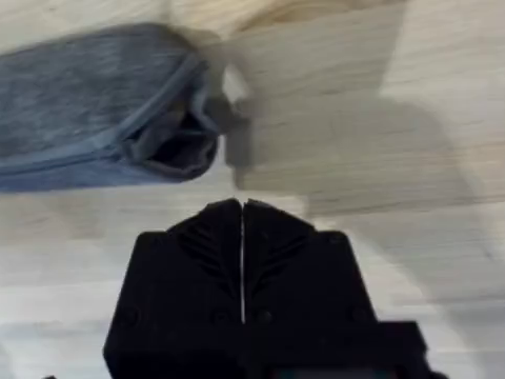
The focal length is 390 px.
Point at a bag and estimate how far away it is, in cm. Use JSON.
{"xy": [74, 114], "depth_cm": 19.3}
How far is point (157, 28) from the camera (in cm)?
23.7
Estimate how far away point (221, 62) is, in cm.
24.4
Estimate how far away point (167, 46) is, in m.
0.201
